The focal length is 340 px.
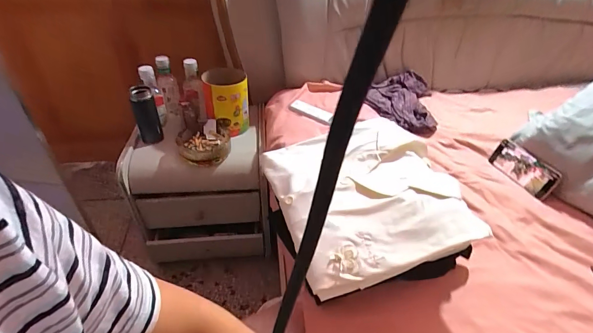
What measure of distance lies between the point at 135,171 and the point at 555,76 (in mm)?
1597

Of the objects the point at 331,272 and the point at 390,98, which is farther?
the point at 390,98

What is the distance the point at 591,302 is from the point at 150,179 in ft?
3.560

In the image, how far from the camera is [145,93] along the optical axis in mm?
1028

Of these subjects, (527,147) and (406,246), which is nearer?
(406,246)

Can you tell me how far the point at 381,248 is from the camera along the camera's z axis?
0.516m

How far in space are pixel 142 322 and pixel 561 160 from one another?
923 mm

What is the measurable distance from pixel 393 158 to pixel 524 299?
0.333m

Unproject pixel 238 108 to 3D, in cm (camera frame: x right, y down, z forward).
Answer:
(-18.9, -19.2, 110.3)

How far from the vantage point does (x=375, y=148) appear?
0.672 meters

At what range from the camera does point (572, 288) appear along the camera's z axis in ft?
2.004

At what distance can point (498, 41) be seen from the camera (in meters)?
1.159

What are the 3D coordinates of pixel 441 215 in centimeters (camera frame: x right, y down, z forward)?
(23.2, 7.8, 53.8)

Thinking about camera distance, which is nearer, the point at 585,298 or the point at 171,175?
the point at 585,298

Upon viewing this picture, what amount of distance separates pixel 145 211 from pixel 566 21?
5.244 feet

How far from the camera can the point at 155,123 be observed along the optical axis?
1.107m

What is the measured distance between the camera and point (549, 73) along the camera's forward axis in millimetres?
1310

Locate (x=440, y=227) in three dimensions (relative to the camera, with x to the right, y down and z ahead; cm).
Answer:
(22.3, 9.5, 52.3)

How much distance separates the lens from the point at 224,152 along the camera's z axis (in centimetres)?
100.9

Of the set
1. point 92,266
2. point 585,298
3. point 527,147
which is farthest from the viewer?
point 527,147

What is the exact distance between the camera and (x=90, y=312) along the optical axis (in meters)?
0.247

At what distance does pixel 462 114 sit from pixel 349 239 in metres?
0.866

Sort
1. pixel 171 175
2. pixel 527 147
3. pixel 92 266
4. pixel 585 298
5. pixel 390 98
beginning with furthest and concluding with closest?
pixel 390 98
pixel 171 175
pixel 527 147
pixel 585 298
pixel 92 266
